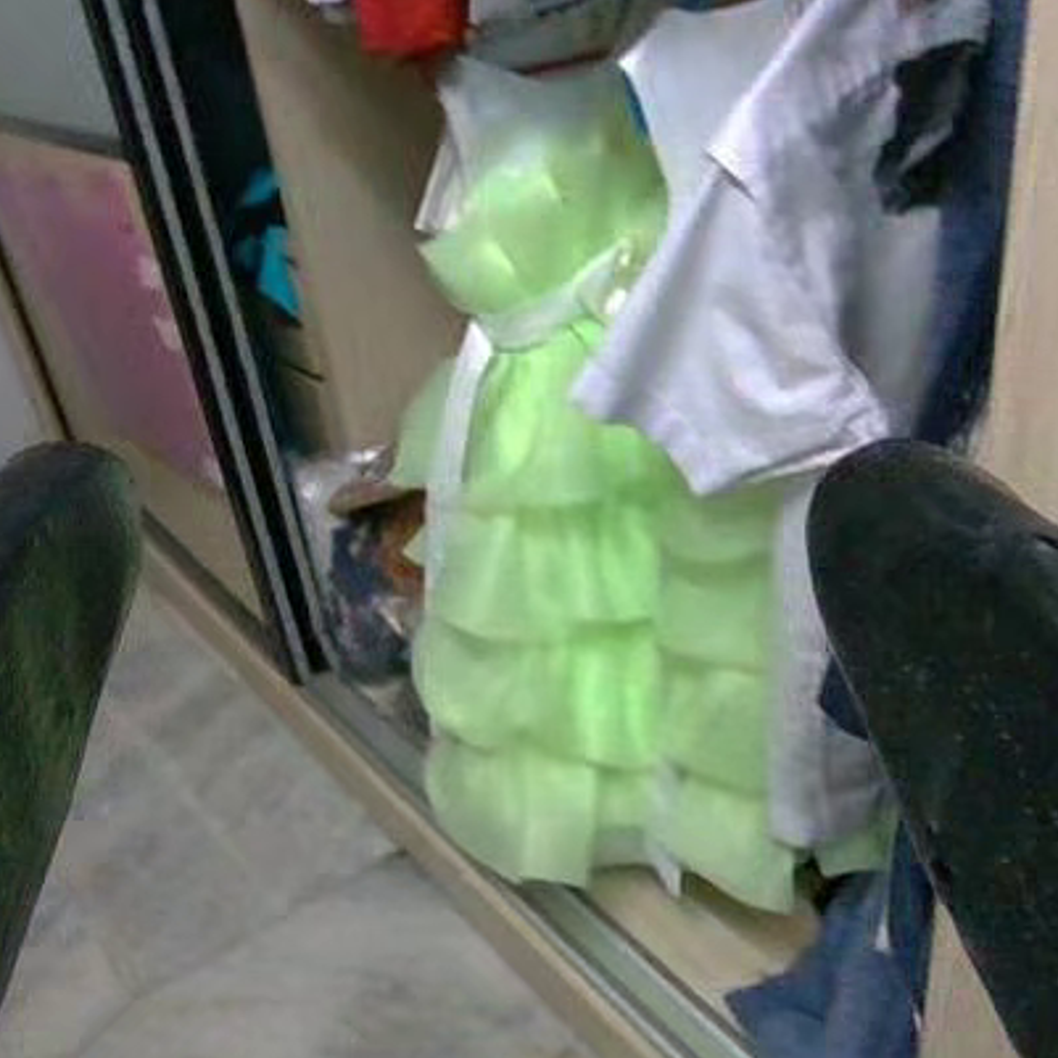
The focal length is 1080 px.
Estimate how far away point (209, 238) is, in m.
1.023
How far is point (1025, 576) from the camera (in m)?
0.071
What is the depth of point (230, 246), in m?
1.052
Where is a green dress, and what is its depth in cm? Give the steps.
Pixel: (594, 639)
Opposite edges: (547, 135), (623, 862)
Size in the image = sqrt((623 - 547)^2 + (862 - 135)^2) = 731 px
True size ≈ 54.1 cm
Depth = focal length * true size / size in the image = 1080 * 54.1 / 731 = 79.9 cm
